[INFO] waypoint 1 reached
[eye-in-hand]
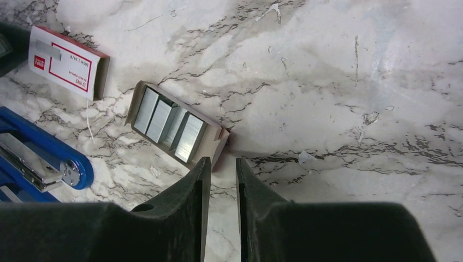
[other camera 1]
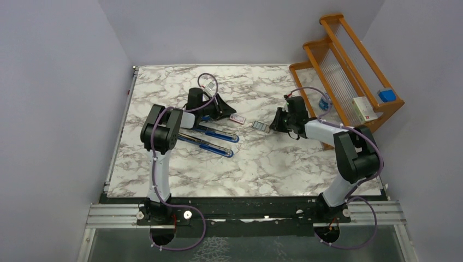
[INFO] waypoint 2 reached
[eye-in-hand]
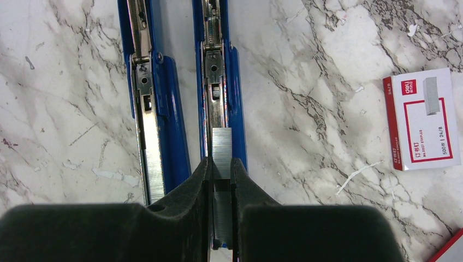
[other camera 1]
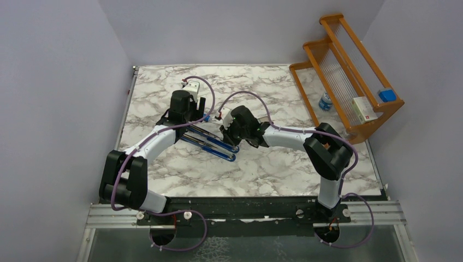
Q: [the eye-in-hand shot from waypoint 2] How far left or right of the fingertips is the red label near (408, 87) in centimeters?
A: Right 12.8 cm.
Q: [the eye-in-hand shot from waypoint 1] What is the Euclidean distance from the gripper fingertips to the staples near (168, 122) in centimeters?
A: Around 6.0 cm.
